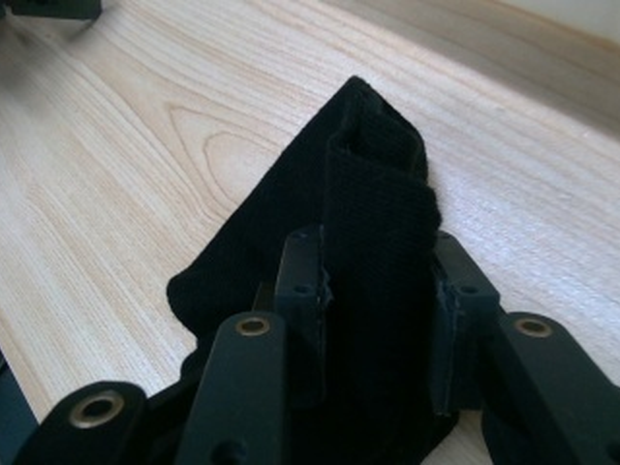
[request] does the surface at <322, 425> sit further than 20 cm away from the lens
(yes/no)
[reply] no
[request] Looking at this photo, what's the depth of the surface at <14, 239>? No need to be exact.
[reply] roughly 20 cm
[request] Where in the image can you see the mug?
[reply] not in frame
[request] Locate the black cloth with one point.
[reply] <347, 221>
